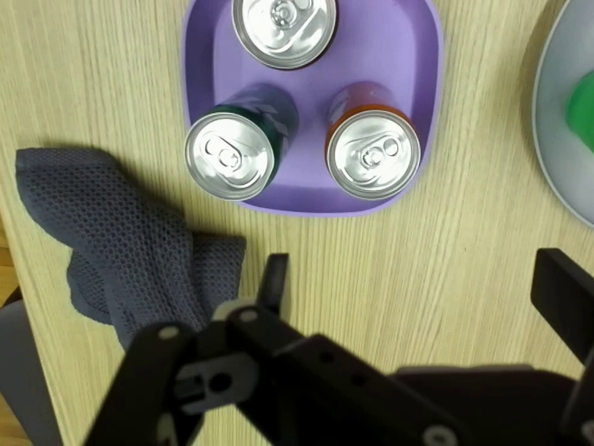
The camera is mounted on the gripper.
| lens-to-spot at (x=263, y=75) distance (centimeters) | 35 |
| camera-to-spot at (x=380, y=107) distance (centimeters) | 25 |
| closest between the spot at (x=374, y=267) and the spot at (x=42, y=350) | spot at (x=374, y=267) |
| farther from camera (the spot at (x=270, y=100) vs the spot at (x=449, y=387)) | spot at (x=270, y=100) |
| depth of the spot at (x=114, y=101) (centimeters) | 37 |
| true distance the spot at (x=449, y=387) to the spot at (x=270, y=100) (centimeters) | 25 |
